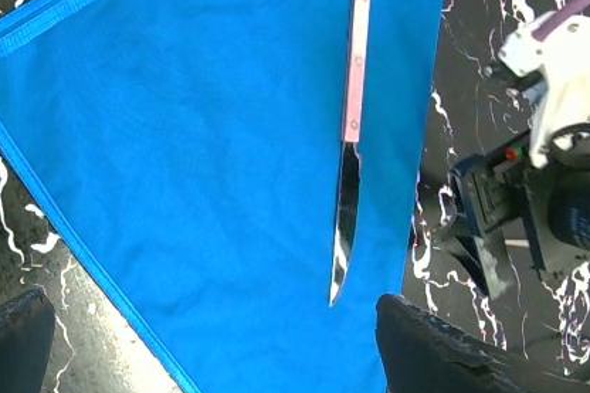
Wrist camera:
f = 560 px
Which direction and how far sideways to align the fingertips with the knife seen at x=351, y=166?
9.4cm right
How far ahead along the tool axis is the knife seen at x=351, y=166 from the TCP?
22.1cm
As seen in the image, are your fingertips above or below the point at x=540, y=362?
above
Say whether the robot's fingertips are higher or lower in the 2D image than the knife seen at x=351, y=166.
lower
